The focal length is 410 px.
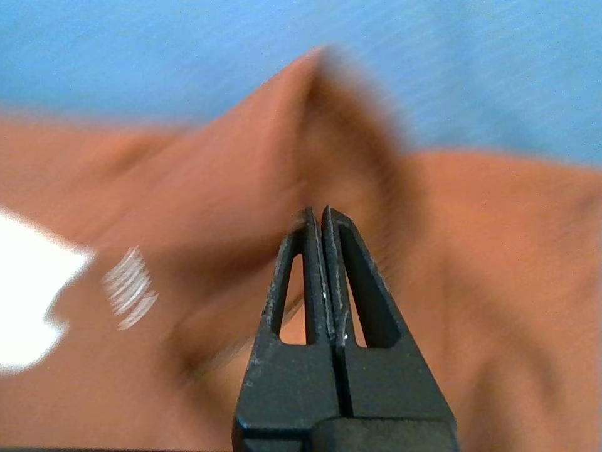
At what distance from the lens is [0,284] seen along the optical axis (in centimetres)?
15.2

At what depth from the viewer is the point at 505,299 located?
16.2 cm

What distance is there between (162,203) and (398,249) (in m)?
0.09

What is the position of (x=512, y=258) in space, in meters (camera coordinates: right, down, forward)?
(0.085, 0.013, 0.167)

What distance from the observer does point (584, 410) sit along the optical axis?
0.15m

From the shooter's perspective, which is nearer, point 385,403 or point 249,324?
point 385,403

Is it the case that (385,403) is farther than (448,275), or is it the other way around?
(448,275)

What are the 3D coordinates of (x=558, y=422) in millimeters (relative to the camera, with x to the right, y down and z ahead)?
(96, 73, 153)

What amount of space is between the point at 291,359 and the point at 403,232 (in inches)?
3.76

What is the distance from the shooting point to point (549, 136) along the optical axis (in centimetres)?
19.2

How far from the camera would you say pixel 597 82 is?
0.20 metres

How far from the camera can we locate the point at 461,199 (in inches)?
6.69

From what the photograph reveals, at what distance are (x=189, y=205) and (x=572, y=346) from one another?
6.22 inches

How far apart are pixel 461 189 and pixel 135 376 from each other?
0.486ft

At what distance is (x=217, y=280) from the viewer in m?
0.15

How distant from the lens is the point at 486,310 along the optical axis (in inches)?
6.32

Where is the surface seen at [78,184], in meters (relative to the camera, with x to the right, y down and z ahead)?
(-0.089, -0.016, 0.157)

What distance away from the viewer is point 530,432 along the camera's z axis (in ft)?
0.49

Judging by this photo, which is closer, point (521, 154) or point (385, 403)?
point (385, 403)

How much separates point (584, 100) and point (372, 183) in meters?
0.12
